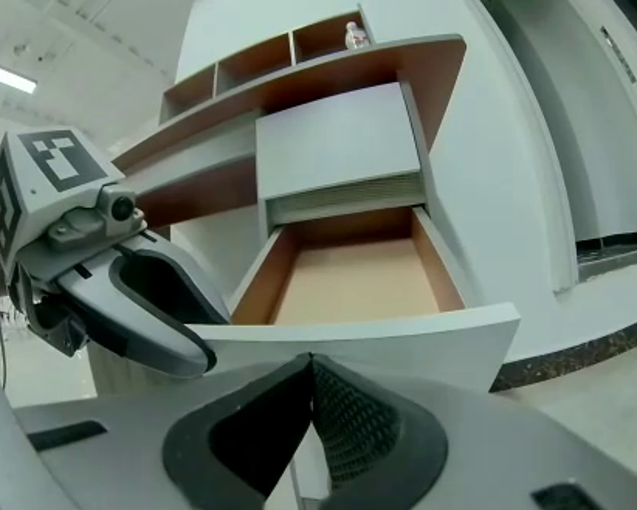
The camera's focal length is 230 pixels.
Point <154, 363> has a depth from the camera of eleven centimetres.
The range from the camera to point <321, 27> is sixty-one centimetres.
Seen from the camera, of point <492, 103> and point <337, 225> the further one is point <492, 103>.
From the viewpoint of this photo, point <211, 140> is thirty-four centimetres away.
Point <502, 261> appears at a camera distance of fifty-seven centimetres.
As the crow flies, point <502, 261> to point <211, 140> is seventy-seven centimetres.
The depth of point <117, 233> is thirteen centimetres.
